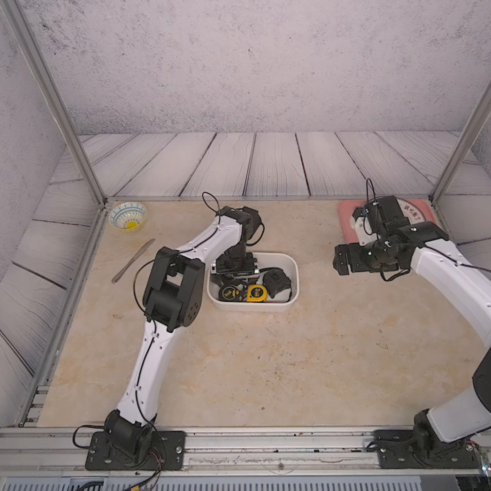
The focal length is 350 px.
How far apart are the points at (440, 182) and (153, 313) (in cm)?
104.8
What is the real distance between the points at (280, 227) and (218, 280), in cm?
32.6
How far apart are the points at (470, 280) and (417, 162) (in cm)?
75.2
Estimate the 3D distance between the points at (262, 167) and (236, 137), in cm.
14.4
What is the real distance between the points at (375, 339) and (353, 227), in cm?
31.9
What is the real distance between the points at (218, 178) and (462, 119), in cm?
77.0
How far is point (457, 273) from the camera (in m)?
0.53
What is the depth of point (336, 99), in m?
1.01
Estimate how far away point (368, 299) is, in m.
0.99
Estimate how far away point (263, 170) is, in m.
1.19
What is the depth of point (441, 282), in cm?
54.9
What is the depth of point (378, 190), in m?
1.27
